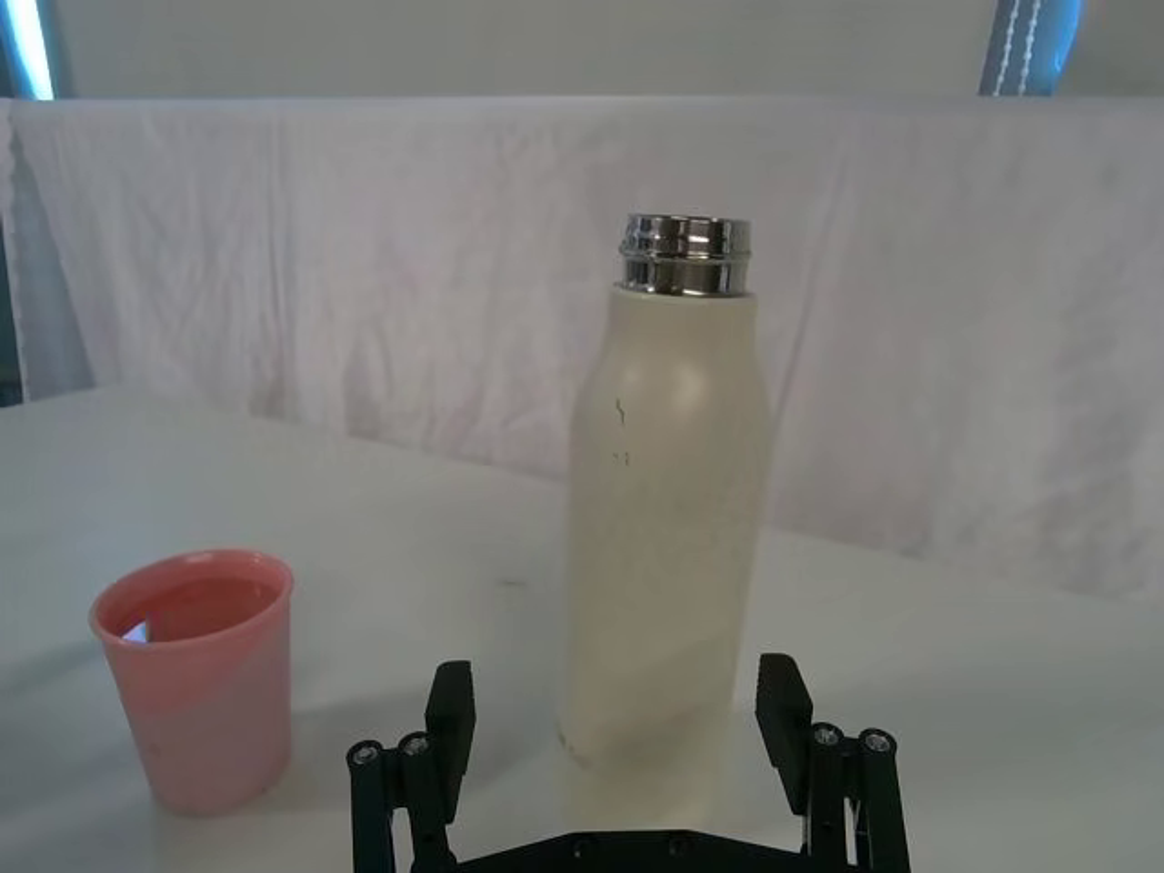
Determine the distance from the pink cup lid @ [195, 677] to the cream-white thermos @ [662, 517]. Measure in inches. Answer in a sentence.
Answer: From the pink cup lid to the cream-white thermos it is 6.7 inches.
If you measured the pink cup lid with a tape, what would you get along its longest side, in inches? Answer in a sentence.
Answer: Measured along its longest side, the pink cup lid is about 3.9 inches.
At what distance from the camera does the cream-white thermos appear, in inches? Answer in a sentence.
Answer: In camera coordinates, the cream-white thermos has a depth of 8.6 inches.
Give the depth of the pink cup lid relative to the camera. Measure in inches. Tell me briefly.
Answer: The depth of the pink cup lid is 9.6 inches.
